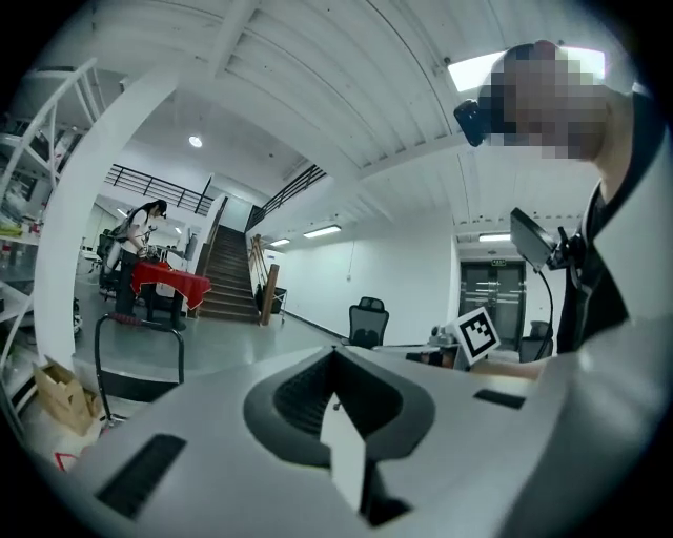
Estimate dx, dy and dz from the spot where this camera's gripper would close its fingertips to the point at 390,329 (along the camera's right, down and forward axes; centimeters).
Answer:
(89.1, 89.9, 229.7)

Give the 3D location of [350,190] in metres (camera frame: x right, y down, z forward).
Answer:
(0.219, -1.139, 2.095)

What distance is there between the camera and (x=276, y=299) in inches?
131.93

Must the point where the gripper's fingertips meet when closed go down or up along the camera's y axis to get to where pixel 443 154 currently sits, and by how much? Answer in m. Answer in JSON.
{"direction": "up", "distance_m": 1.206}

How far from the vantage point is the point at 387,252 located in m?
2.772

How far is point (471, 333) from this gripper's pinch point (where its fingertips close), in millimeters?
204

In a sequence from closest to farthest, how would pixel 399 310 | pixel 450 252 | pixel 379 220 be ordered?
pixel 450 252 < pixel 399 310 < pixel 379 220

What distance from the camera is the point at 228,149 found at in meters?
4.601

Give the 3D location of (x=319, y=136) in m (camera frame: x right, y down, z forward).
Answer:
(-0.178, -1.501, 1.440)

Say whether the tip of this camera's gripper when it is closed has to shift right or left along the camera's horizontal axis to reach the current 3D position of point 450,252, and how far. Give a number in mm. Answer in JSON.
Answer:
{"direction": "right", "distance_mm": 1689}

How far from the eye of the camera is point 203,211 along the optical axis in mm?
5045

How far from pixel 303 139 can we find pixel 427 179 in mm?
1638

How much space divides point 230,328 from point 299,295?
2.301 m

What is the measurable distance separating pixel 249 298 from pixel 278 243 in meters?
2.270

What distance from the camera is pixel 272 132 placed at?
1236 mm

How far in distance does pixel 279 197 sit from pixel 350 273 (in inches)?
136.21

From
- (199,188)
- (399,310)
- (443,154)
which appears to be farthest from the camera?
(199,188)

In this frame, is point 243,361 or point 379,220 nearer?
point 243,361

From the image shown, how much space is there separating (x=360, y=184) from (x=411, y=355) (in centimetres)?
215.4

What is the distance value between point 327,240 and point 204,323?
321.9 centimetres

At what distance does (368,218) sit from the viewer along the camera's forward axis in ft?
10.481

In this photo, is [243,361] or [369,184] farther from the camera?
[369,184]

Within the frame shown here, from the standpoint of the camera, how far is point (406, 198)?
228.3cm

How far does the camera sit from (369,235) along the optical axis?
3144mm

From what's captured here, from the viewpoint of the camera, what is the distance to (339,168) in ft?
5.713

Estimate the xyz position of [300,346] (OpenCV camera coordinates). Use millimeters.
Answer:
(-543, 1172, 2291)
